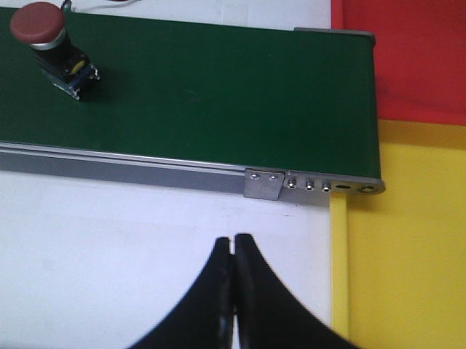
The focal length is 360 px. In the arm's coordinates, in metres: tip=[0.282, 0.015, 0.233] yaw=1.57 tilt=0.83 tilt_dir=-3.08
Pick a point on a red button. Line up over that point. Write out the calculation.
Red button: pixel (38, 22)
Going straight down, the gripper lands at: (256, 316)
Offset right in the picture ≈ -0.139 m
Offset up in the picture ≈ 0.187 m
Picture right, in the arm's axes = (cos(yaw), sin(yaw)) = (cos(1.57), sin(1.57)) = (0.001, 1.000)
Picture up, in the arm's axes = (-sin(yaw), cos(yaw)) = (-1.000, 0.001)
Move = offset right × picture right + offset up × picture up = -0.139 × (0.001, 1.000) + 0.187 × (-1.000, 0.001) = (-0.187, -0.139) m
New position = tip + move = (0.282, 0.015) + (-0.187, -0.139) = (0.095, -0.124) m
Distance to move = √((-0.187)² + (-0.139)²) = 0.233 m
Lined up before moving (within 0.02 m)? 0.233 ≥ 0.02, so no
